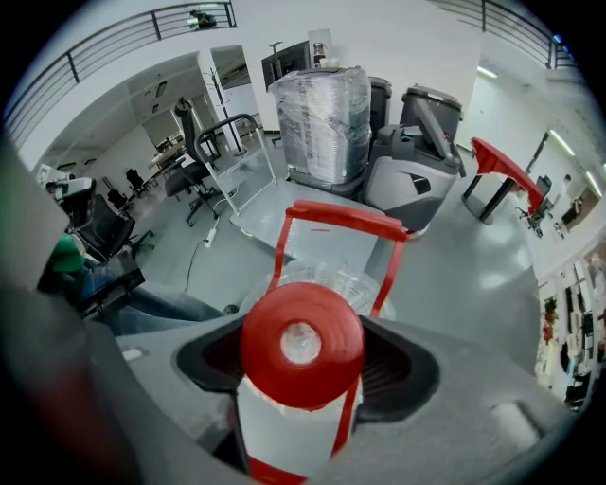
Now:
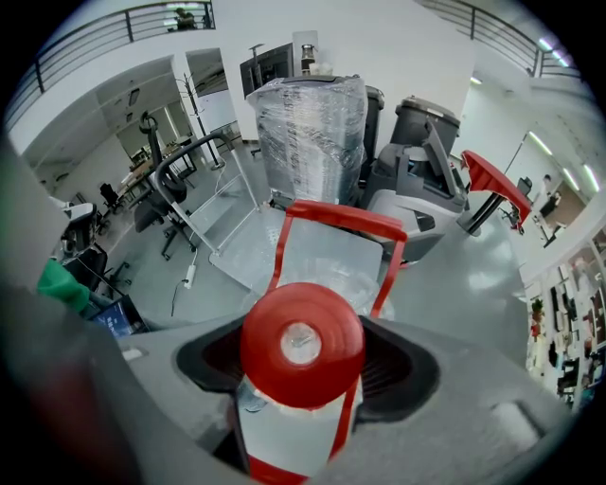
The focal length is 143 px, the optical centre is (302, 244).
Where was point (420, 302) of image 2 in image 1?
[424, 273]
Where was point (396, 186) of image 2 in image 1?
[391, 151]
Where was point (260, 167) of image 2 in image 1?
[279, 150]
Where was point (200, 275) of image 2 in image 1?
[220, 237]
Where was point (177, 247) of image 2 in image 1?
[201, 216]
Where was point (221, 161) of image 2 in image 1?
[243, 148]
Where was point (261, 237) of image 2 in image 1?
[277, 202]
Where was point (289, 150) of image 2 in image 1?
[303, 128]
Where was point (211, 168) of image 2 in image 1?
[234, 154]
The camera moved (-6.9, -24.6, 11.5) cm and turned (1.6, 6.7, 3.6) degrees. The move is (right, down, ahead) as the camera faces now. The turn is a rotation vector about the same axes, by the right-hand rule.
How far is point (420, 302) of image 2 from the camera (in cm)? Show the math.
Match in image 1: (424, 273)
Lens distortion: too large to triangulate
Depth ≈ 84.1 cm
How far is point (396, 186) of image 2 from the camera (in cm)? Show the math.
Match in image 1: (391, 151)
Lens distortion: too large to triangulate
Depth ≈ 60.5 cm
